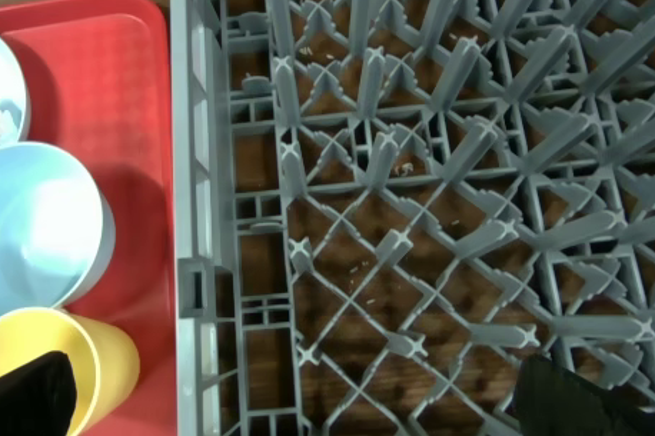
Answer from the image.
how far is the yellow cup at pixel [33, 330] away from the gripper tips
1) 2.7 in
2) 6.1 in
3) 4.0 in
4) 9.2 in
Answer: 4) 9.2 in
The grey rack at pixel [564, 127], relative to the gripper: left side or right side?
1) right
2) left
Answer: 1) right
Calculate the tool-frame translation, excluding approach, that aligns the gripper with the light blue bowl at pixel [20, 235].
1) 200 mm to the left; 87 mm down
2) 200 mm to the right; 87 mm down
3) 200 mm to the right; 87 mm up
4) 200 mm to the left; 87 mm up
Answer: 1) 200 mm to the left; 87 mm down
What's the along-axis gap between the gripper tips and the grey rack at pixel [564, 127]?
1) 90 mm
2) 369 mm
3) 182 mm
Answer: 3) 182 mm
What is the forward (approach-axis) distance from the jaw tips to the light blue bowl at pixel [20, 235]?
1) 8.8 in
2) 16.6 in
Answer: 1) 8.8 in
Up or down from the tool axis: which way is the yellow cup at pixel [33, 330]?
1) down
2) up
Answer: 1) down
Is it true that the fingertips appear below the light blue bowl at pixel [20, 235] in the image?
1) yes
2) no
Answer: 1) yes
